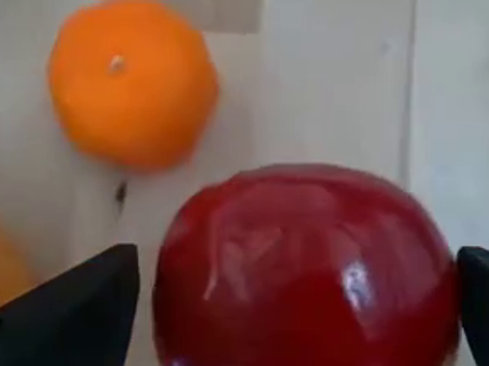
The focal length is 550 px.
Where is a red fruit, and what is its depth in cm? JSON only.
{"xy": [307, 290], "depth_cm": 8.1}
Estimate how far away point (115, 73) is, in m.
0.120
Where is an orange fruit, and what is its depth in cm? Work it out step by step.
Pixel: (132, 73)
Edge pixels: (53, 52), (212, 109)
Size in the image = √((212 - 53)² + (109 - 52)²) = 169 px
Real size ≈ 3.9 cm
Depth = focal length × real size / size in the image = 550 × 3.9 / 169 = 12.7 cm
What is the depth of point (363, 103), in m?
0.149
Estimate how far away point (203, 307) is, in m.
0.083
